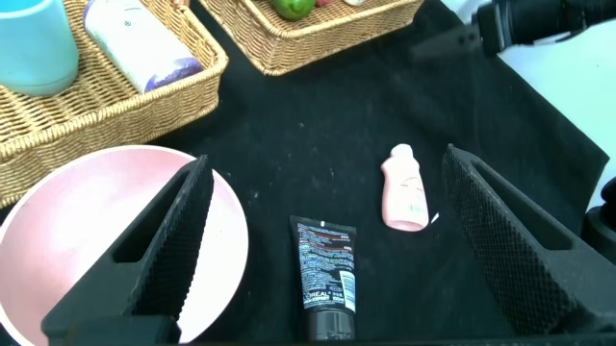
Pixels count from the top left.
3.5 cm of clearance, enough for the pale pink bottle? True or false? False
The pink bowl and the black squeeze tube at (323, 239): which of them is farther from the lens? Answer in a sentence. Of the pink bowl and the black squeeze tube at (323, 239), the one farther from the camera is the black squeeze tube.
